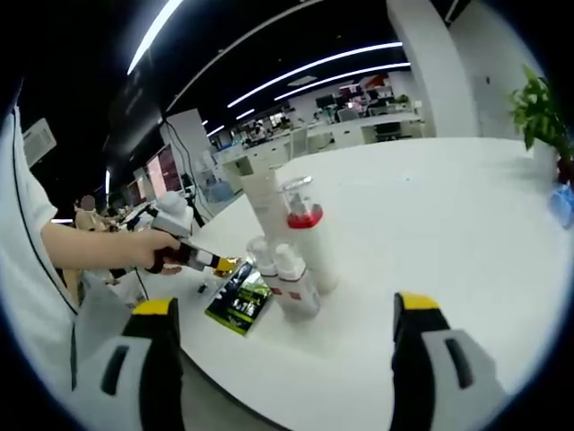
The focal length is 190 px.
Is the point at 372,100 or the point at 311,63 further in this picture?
the point at 311,63

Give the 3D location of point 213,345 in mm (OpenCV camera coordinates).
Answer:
(-112, 203, 224)

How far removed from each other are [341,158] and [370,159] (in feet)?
0.613

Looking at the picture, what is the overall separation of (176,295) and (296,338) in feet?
1.043

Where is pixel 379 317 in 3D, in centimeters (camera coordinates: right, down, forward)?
(11.8, 12.9, 18.7)

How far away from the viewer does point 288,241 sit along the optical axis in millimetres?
203

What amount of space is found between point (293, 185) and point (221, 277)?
281mm

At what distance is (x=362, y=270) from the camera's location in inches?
10.51

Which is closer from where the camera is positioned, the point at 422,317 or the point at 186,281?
the point at 422,317

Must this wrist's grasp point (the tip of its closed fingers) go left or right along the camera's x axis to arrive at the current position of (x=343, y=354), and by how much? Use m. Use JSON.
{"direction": "right", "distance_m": 0.056}

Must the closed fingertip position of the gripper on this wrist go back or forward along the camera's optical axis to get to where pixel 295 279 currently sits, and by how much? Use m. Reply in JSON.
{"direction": "forward", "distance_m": 0.068}

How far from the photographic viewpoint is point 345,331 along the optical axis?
0.190m

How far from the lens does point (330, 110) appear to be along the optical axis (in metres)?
4.339

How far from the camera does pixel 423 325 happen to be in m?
0.057

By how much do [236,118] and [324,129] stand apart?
350.7 cm

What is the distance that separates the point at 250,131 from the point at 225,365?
5607mm

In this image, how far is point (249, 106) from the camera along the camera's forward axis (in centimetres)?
486.5

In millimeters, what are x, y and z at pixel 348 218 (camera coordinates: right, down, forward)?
(142, 10, 407)

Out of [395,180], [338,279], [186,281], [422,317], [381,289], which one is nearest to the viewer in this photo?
[422,317]

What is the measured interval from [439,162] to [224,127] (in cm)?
563.1

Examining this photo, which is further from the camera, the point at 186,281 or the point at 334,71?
the point at 334,71

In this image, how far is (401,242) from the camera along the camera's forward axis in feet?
0.917

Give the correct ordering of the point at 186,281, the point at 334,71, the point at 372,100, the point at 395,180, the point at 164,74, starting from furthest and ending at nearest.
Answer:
the point at 334,71 → the point at 372,100 → the point at 164,74 → the point at 395,180 → the point at 186,281

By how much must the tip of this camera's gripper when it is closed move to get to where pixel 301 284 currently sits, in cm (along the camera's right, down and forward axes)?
(0.7, 2.3, 7.2)

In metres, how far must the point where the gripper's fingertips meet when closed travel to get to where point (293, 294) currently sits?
0.093

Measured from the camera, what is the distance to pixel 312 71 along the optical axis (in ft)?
13.983

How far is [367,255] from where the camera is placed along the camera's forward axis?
0.952 feet
